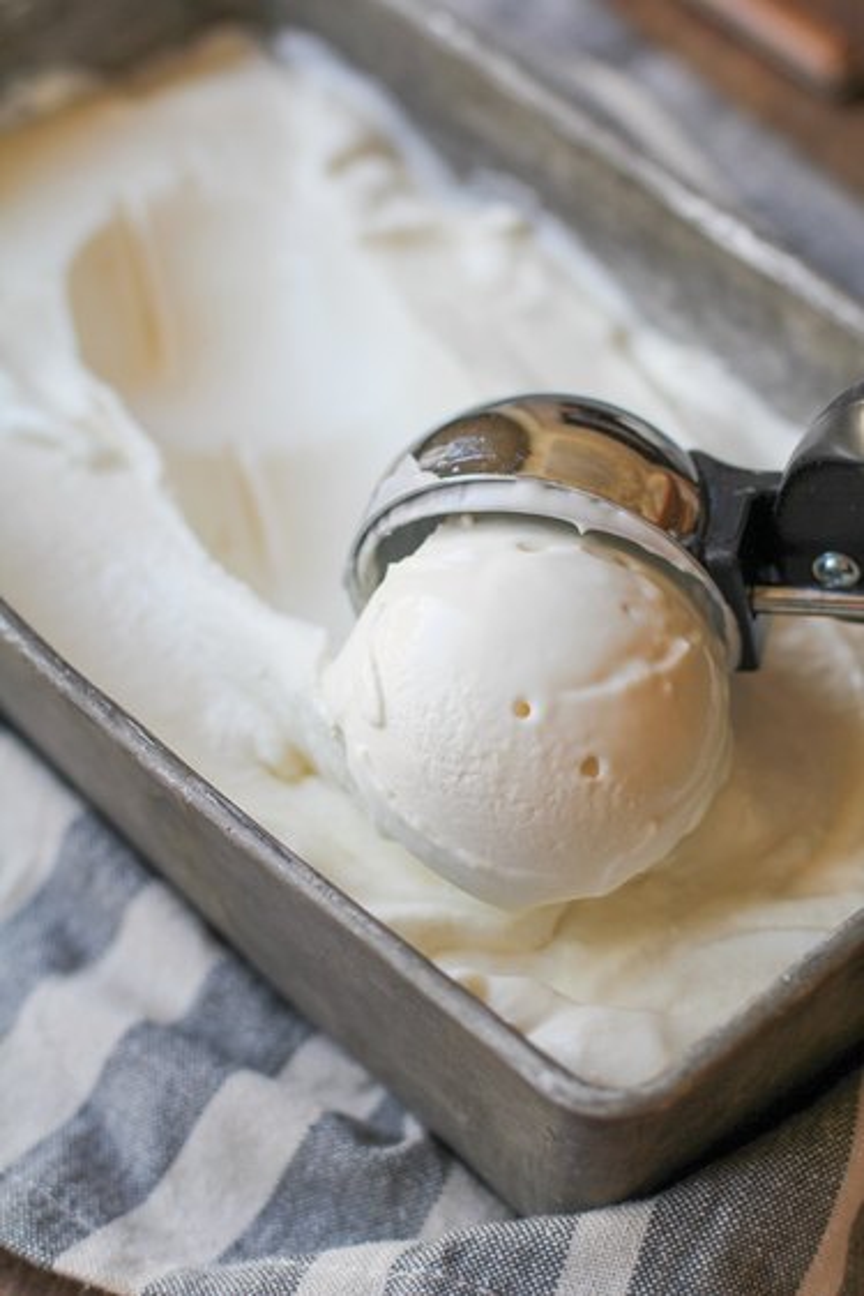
narrower than 1 inch, the scoop of vanilla ice cream near x=531, y=709?
A) No
B) Yes
-> A)
How far from the camera would you say the scoop of vanilla ice cream near x=531, y=709 is?
A) 27 inches
B) 7 inches
C) 14 inches
D) 51 inches
-> C)
